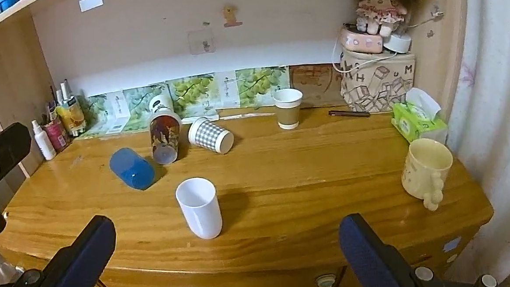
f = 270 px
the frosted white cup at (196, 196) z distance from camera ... 42.3 cm
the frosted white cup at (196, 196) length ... 10.4 cm
